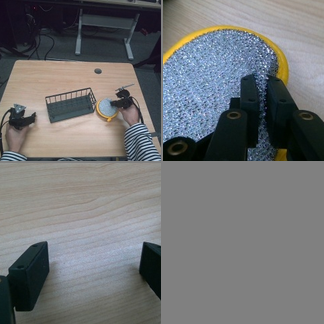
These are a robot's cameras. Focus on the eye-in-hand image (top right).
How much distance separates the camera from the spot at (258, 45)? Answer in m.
The camera is 0.111 m from the spot at (258, 45).

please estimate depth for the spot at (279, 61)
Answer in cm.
I'd say 11.5 cm.

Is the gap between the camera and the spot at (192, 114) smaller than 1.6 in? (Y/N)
N

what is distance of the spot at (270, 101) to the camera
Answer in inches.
Its depth is about 3.4 in.

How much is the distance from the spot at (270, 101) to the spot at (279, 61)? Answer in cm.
Somewhere around 3.8 cm.

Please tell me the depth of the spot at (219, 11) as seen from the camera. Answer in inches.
It's 6.3 in away.

